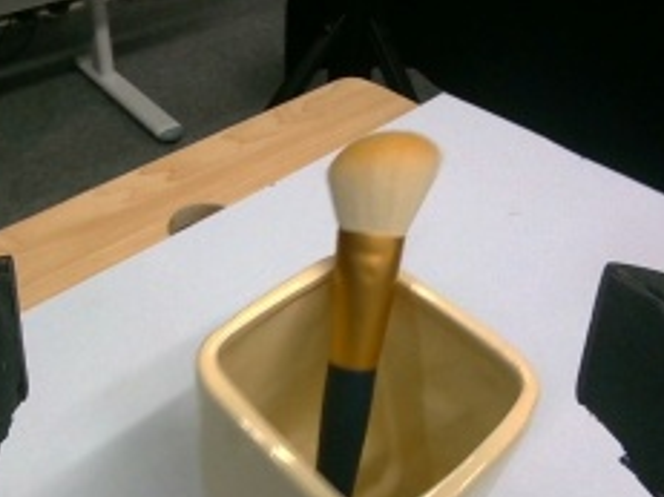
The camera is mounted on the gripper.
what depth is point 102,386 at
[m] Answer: 0.30
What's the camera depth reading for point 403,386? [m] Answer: 0.24
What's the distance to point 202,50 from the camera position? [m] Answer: 1.98
